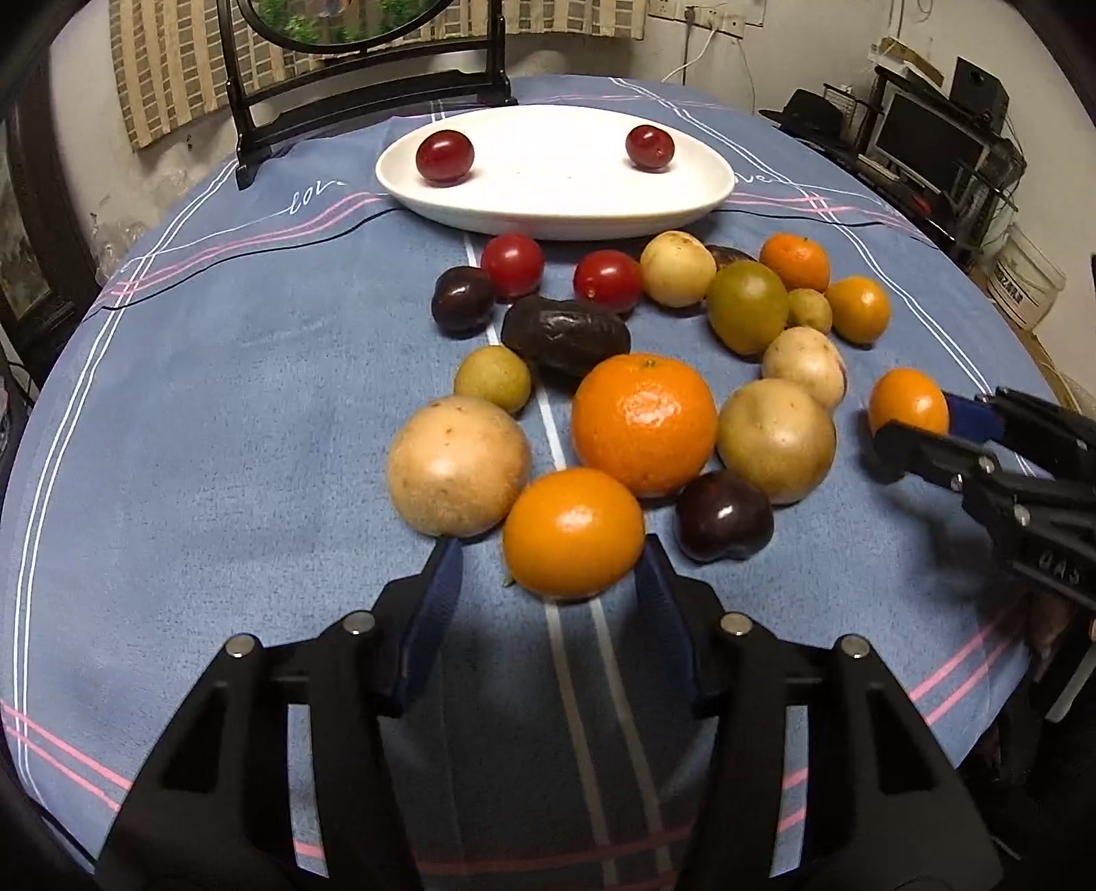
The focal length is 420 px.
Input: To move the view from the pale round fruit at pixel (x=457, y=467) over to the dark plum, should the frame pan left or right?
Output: right
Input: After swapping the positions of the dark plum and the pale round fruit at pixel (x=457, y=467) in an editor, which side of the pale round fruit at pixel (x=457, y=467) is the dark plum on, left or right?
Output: left
